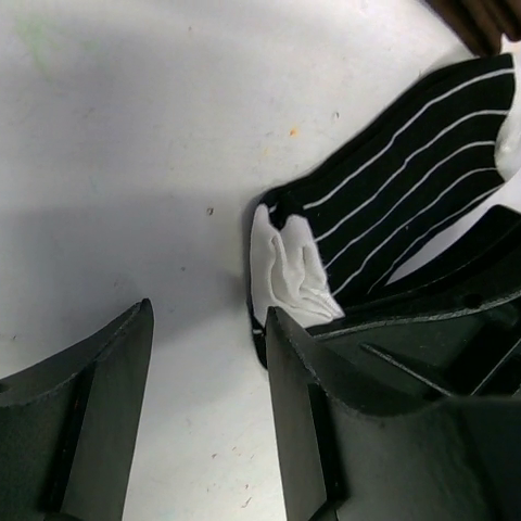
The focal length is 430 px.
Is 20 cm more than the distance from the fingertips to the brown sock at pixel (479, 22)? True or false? True.
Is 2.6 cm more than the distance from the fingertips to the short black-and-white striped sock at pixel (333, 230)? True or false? False.
